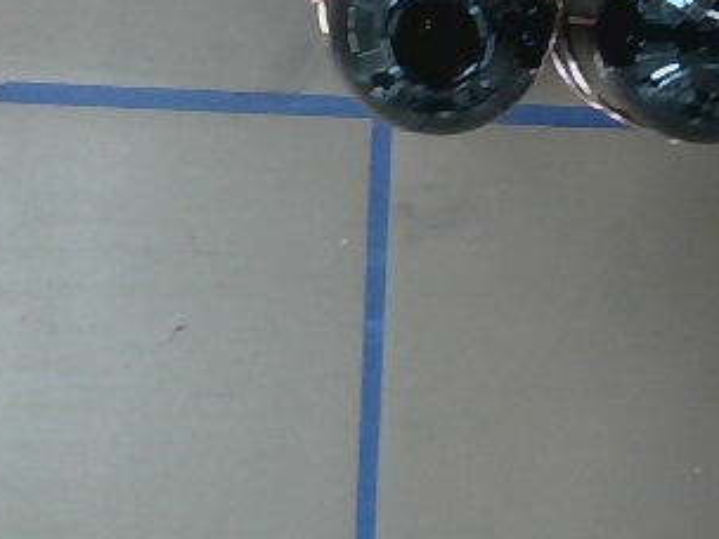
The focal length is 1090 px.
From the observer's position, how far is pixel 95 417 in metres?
0.55

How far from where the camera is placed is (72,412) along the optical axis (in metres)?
0.55

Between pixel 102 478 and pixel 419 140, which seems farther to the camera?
pixel 102 478

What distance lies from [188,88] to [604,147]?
196 millimetres

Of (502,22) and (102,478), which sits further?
(102,478)

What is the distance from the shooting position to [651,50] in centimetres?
32.0

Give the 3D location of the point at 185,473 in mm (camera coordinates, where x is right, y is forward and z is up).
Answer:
(-83, 553, -98)

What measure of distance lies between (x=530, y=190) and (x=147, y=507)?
0.24m

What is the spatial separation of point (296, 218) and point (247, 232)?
0.080 ft

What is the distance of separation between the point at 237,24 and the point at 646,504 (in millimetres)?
303

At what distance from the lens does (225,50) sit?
506 millimetres

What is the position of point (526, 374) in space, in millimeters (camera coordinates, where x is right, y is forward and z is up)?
(80, 528, -51)

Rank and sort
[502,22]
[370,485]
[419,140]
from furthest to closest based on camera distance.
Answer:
[370,485] > [419,140] > [502,22]

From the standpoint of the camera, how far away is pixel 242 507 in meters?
0.55

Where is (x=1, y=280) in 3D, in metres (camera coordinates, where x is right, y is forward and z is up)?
(-0.168, 0.539, -0.004)

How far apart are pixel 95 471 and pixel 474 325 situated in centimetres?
19.7

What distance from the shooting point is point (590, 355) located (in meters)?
0.52

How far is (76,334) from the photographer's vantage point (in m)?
0.54

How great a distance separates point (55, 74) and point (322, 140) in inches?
4.98

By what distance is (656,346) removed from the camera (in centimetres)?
51.9

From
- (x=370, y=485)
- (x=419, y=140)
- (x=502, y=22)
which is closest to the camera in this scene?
(x=502, y=22)

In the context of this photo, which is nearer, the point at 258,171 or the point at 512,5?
the point at 512,5

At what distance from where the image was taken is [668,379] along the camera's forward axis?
1.712 feet
